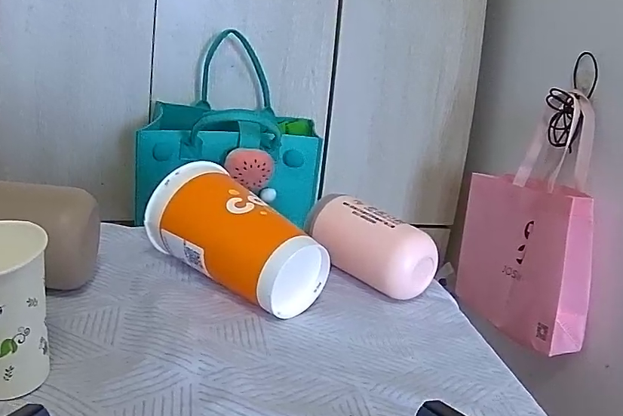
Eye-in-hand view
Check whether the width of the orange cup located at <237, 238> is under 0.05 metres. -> no
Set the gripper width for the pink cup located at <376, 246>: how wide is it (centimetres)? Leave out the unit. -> 6
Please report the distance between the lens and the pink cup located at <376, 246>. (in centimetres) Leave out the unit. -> 43
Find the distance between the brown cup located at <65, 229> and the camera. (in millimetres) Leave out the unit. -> 370
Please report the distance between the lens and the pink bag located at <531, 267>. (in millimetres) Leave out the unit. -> 847
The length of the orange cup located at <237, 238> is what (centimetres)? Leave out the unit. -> 15
